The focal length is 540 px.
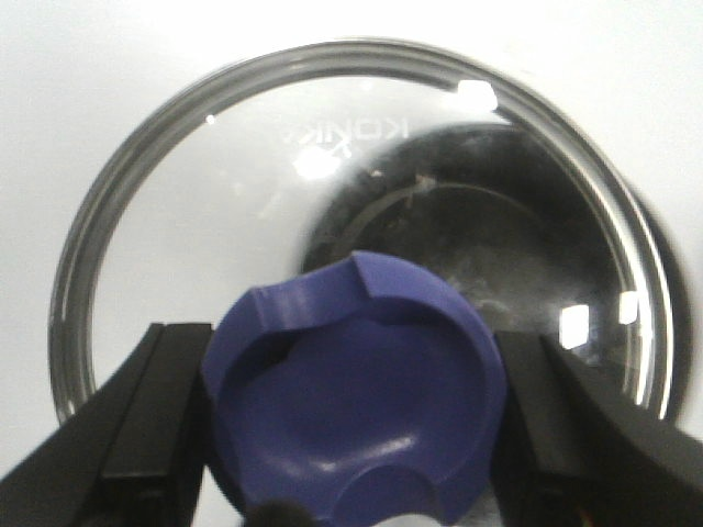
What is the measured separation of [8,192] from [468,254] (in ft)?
0.907

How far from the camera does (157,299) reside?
1.049 ft

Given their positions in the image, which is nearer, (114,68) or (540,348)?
(540,348)

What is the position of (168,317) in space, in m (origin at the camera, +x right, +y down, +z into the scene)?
(-0.109, 0.047, 0.321)

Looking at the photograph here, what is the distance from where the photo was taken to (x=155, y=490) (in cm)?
7.4

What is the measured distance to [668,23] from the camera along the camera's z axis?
325 millimetres

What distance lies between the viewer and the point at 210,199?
0.321 meters

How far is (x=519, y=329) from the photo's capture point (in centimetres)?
26.9

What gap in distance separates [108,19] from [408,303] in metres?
0.324

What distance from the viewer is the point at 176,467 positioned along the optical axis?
77mm

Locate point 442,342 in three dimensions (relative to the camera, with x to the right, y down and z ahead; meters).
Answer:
(0.015, 0.018, 0.093)

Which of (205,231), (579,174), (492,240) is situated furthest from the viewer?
(205,231)

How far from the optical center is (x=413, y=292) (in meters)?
0.088

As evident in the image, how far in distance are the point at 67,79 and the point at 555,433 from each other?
34.4cm

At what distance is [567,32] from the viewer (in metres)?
0.328

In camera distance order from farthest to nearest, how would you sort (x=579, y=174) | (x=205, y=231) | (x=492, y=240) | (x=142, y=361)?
(x=205, y=231) > (x=492, y=240) > (x=579, y=174) > (x=142, y=361)

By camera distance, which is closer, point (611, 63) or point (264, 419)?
point (264, 419)

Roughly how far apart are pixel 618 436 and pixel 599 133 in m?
0.286

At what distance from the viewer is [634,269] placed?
0.213m

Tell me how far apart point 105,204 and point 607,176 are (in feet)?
0.640

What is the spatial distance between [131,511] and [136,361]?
24 millimetres

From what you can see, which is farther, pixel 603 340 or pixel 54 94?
pixel 54 94

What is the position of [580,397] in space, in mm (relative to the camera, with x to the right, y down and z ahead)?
(36, 25, 86)
